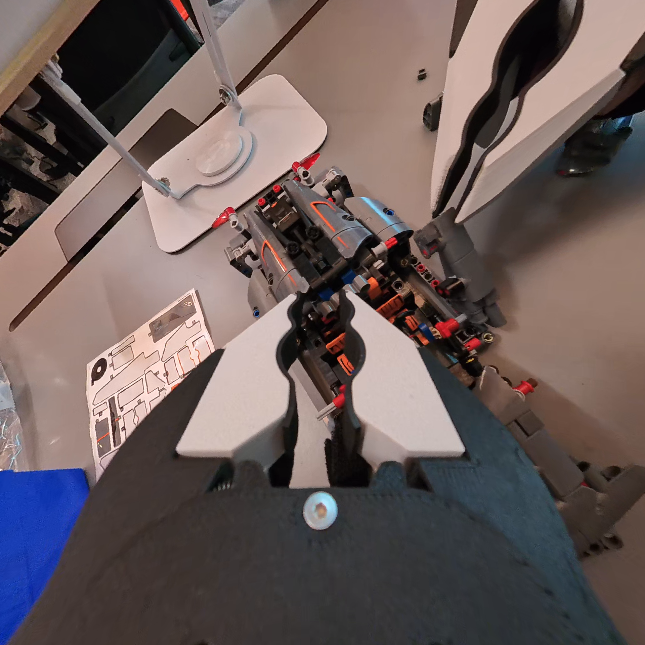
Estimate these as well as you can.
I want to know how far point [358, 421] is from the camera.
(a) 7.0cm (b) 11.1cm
a

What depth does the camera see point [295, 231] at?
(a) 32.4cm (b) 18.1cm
b

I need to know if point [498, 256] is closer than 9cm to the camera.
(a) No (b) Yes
a

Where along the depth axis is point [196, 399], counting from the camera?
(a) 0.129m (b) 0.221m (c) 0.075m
c

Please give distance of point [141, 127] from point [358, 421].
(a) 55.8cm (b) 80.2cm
a

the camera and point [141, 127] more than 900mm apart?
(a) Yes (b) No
b

